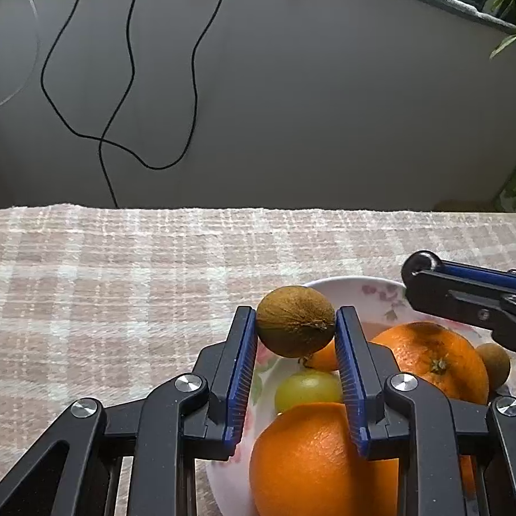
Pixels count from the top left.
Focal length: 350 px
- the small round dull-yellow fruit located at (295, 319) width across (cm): 2.6
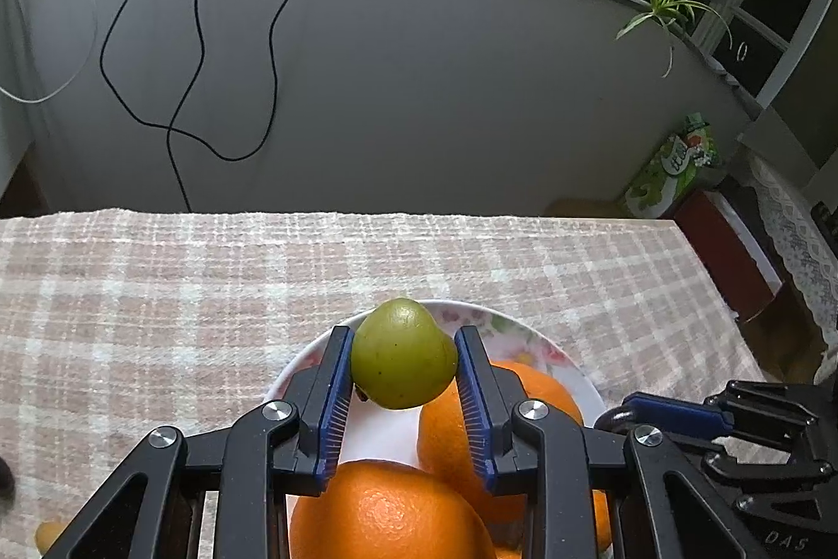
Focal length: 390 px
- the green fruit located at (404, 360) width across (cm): 3.0
